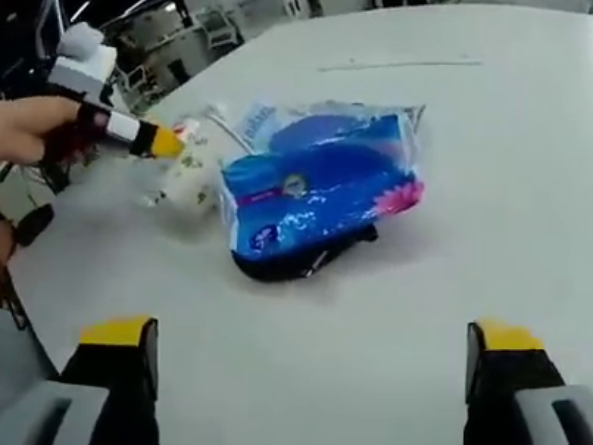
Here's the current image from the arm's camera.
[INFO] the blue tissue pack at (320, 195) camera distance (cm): 21.1
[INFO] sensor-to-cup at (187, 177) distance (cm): 25.6
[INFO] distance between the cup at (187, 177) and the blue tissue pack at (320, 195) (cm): 12.1
